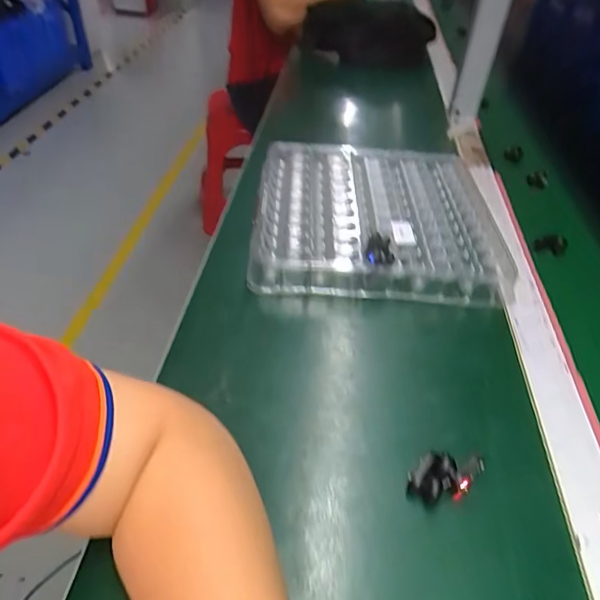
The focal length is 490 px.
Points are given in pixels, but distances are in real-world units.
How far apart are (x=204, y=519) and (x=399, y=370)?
0.729ft

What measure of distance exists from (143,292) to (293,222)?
5.976 ft

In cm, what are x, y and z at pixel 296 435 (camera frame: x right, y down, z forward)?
(-0.3, 9.9, 36.1)

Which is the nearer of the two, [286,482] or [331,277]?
[286,482]

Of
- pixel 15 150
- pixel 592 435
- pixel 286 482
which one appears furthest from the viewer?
pixel 15 150

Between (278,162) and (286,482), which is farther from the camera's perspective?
(278,162)

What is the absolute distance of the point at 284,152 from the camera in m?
0.624

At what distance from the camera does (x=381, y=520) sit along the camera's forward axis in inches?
12.56

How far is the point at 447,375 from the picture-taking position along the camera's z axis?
401mm

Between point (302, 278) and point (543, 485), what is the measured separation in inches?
10.03

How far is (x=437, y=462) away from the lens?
13.16 inches

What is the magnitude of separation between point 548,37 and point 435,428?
78.2 centimetres

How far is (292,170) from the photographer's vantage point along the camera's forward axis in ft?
1.980

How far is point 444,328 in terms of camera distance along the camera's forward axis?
0.451 meters

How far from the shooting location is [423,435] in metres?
0.359

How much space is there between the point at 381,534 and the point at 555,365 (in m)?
0.220

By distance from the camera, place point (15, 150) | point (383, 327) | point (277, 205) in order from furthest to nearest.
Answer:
1. point (15, 150)
2. point (277, 205)
3. point (383, 327)

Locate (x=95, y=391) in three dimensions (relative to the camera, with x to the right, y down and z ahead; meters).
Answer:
(-0.099, 0.044, 0.237)

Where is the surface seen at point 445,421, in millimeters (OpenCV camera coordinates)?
(109, 91, 366)

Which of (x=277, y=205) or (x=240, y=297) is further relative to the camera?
(x=277, y=205)

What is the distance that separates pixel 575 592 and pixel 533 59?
33.53 inches

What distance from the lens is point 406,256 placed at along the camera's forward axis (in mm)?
474

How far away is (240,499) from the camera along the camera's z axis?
25.6cm
